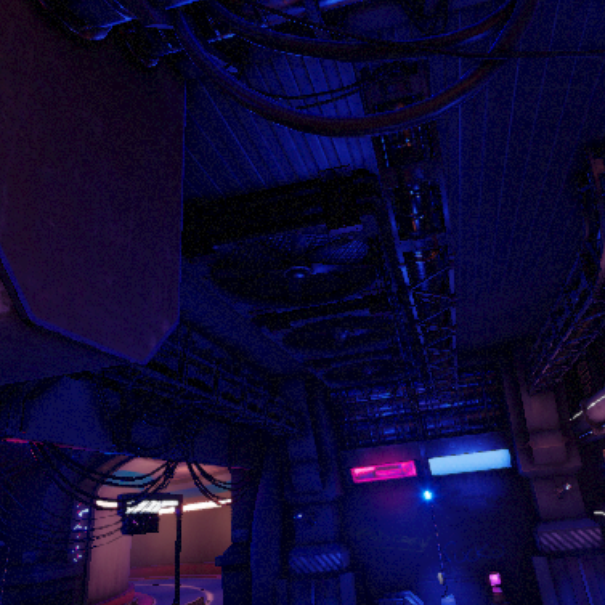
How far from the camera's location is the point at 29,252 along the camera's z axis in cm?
444

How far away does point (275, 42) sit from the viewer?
543 centimetres

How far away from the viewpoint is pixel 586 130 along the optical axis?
35.2 ft

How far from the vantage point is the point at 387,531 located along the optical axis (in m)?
30.4

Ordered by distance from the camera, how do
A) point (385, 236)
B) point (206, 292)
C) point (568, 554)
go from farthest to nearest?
point (568, 554) > point (206, 292) > point (385, 236)

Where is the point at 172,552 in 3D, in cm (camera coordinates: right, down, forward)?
(-1754, 3387, 7425)

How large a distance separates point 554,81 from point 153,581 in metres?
74.7

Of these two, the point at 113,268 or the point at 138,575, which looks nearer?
the point at 113,268

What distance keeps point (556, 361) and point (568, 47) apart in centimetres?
1458

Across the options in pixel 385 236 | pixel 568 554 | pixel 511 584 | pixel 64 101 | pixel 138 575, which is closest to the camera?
pixel 64 101

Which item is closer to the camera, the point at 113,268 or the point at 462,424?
the point at 113,268

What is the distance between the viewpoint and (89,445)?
17556 mm

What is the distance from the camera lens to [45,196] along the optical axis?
472 centimetres

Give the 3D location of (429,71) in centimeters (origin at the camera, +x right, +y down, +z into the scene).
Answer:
(230, -421, 889)

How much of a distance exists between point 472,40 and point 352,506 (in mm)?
30375

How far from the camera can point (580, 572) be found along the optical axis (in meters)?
24.0

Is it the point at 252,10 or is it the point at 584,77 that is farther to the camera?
the point at 584,77

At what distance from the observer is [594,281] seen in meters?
12.7

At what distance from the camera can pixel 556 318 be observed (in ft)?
56.5

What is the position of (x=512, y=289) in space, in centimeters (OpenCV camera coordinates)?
(817, -55, 1946)

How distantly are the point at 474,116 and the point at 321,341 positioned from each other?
12.8 meters

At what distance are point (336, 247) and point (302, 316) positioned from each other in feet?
15.1

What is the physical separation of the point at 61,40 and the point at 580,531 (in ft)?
94.6
